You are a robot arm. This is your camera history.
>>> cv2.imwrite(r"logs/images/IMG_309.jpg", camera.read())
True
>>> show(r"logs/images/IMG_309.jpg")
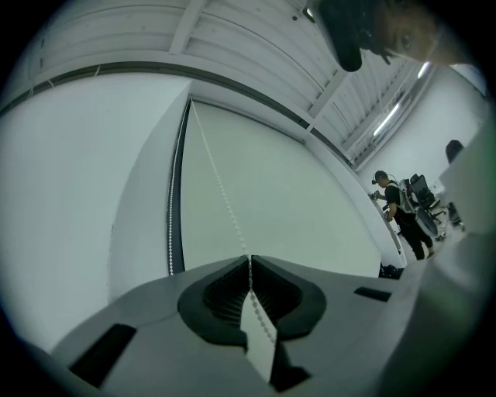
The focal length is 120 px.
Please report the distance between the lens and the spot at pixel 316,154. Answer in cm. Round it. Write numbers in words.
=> One hundred twenty-nine centimetres
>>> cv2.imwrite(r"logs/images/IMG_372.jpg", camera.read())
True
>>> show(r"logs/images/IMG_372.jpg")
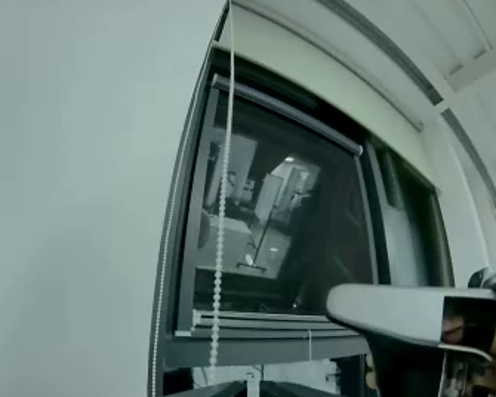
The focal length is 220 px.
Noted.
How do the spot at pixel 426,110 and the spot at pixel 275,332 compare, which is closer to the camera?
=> The spot at pixel 275,332
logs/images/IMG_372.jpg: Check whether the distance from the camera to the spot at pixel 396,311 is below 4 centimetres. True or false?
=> False
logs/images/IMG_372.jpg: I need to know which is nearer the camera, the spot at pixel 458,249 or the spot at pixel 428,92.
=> The spot at pixel 458,249
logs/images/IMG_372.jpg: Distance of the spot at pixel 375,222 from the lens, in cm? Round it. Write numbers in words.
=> Seventy-six centimetres
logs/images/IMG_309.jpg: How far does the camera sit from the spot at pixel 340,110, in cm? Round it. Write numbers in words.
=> One hundred thirty-six centimetres
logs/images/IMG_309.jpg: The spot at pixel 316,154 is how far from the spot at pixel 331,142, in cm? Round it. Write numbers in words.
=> Ninety-two centimetres
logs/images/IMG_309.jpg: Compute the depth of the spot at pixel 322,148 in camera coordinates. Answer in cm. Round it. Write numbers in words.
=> One hundred twenty-three centimetres
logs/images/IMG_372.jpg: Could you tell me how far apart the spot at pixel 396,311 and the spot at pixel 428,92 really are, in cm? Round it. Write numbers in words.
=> One hundred ninety-six centimetres
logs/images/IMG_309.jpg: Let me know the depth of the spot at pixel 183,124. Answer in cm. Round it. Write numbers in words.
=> Forty-four centimetres
